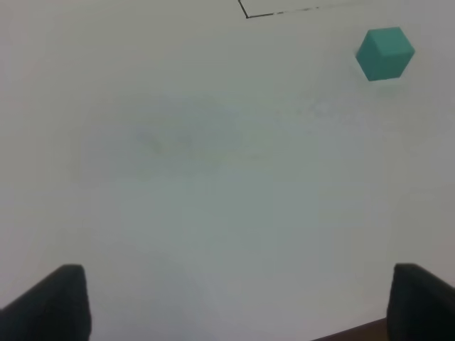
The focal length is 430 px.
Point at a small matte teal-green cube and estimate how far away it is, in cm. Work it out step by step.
Location: (386, 52)
Edge pixels: (356, 57), (415, 50)
Size in pixels = sqrt((415 - 356)^2 + (57 - 50)^2) = 59 px
Physical size ≈ 6.3 cm
Depth = focal length * physical size / size in pixels = 430 * 6.3 / 59 = 45.9 cm
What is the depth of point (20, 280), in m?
0.34
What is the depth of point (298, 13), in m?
0.54
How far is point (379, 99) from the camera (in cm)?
47.2
